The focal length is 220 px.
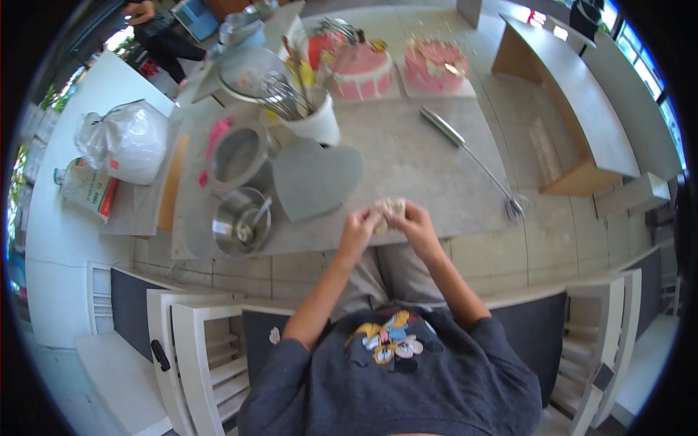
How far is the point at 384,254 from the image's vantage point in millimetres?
509

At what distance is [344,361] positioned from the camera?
0.836 ft

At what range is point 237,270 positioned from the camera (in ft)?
3.385

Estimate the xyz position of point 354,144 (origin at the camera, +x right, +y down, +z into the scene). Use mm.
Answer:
(10, -196, 518)

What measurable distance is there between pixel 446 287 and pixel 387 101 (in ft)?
1.569

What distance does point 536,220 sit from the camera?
0.803 meters

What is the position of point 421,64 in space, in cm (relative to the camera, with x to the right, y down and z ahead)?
(18.3, -41.1, 44.2)

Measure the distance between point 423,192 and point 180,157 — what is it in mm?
853

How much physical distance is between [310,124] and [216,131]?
37.5 cm

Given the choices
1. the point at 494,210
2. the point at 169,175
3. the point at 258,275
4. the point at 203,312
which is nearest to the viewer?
the point at 494,210

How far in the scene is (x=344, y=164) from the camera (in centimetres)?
40.6

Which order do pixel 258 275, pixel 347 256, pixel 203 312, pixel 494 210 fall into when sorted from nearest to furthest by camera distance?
pixel 347 256 < pixel 494 210 < pixel 203 312 < pixel 258 275

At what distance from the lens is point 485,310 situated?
1.108ft

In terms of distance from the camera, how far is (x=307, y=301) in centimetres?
37.1

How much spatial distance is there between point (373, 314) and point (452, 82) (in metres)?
0.590

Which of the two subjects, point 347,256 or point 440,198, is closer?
point 347,256

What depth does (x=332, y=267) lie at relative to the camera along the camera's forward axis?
363 millimetres

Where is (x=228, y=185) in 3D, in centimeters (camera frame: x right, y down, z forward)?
(-29.7, -9.7, 48.4)

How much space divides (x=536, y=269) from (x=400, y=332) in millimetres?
944

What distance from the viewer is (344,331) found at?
14.44 inches

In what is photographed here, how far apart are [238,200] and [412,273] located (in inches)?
16.42

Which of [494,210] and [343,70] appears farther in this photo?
[343,70]
